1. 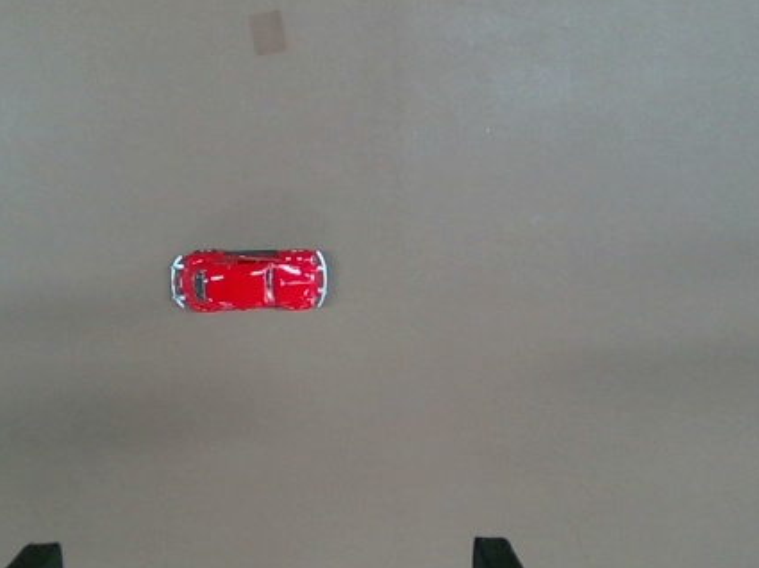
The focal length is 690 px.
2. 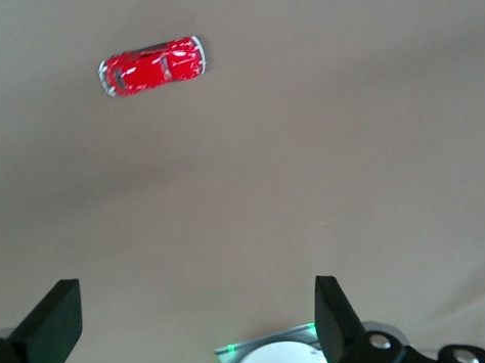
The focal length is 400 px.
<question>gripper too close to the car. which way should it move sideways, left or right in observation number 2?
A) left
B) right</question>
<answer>B) right</answer>
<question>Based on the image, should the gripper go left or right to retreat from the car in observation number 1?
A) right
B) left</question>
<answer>A) right</answer>
